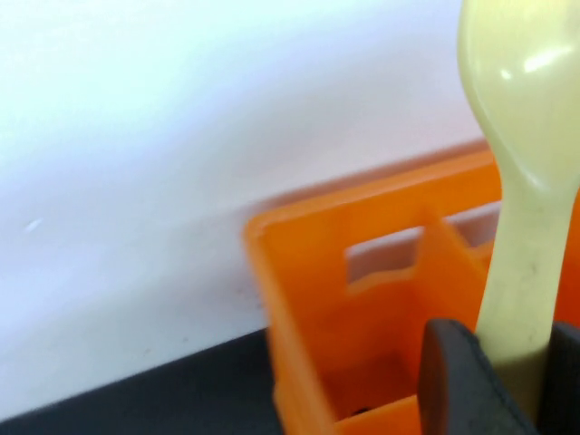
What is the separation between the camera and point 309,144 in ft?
0.747

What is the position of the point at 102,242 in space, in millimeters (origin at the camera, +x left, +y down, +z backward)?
(76, 7, -228)

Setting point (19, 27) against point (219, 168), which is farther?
point (219, 168)

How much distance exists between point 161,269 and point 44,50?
0.383 feet

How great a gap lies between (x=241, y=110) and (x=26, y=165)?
3.06 inches

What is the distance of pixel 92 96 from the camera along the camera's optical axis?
18.2 centimetres

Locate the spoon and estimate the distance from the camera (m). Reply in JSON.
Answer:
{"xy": [526, 180], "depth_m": 0.116}

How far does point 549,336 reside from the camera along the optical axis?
0.346ft

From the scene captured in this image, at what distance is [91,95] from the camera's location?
0.182 meters

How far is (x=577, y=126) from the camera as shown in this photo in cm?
11.4

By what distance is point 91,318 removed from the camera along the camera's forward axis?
269 mm

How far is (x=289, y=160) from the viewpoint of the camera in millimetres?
230

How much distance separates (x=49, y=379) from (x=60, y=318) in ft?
0.165

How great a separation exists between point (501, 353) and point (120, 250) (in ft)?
0.552

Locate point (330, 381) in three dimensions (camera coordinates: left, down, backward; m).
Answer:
(-0.024, 0.086, -0.301)

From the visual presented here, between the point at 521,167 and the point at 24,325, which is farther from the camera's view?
the point at 24,325

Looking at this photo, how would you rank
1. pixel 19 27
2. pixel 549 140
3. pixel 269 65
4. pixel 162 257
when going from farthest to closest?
pixel 162 257
pixel 269 65
pixel 19 27
pixel 549 140

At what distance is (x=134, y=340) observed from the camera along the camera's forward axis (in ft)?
0.951
